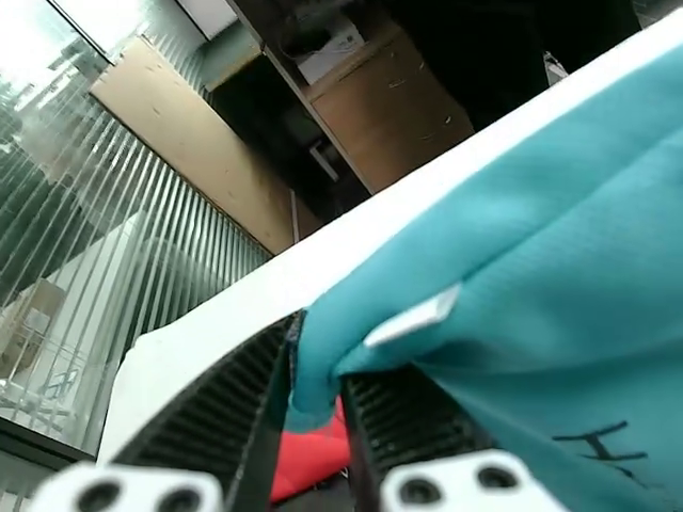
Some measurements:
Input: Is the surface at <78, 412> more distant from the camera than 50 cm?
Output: Yes
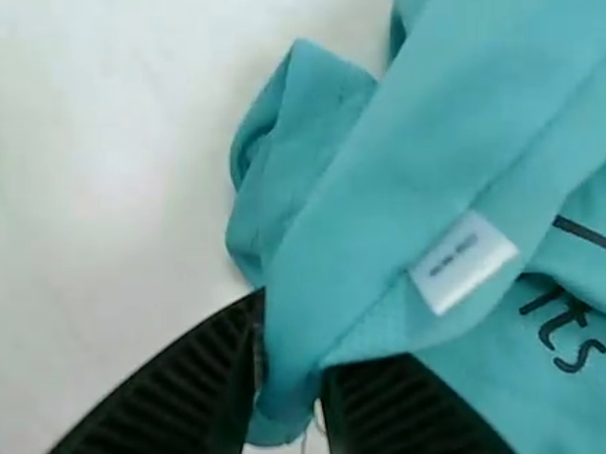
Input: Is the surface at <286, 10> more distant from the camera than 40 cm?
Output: No
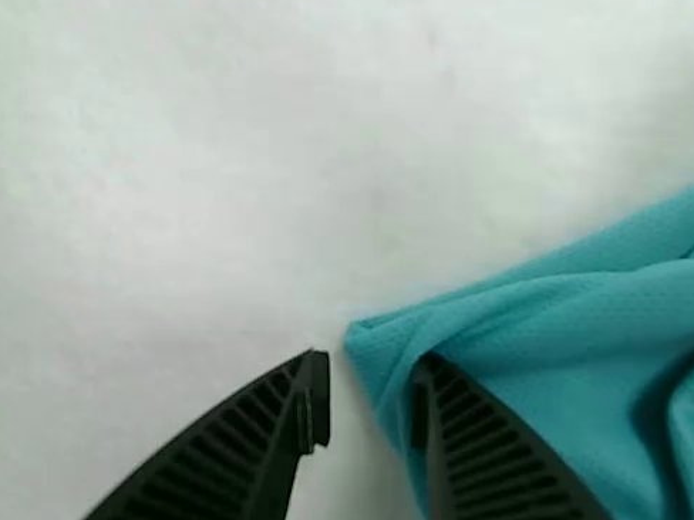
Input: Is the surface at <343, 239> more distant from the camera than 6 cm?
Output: Yes
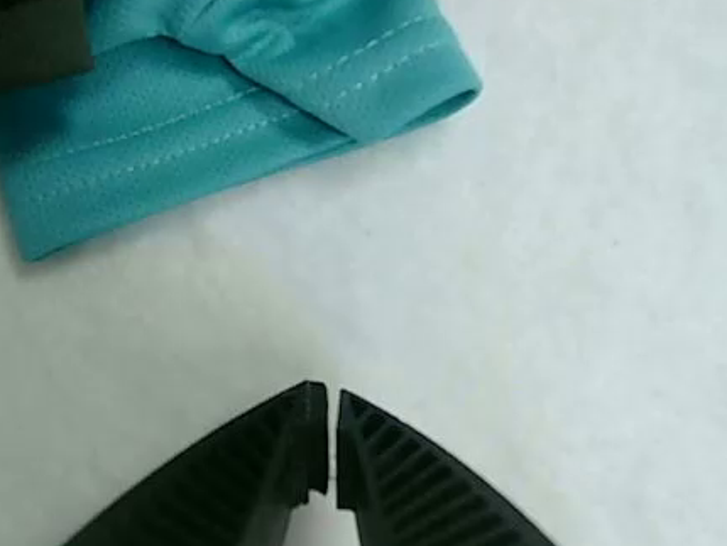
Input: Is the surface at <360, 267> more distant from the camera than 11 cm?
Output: Yes
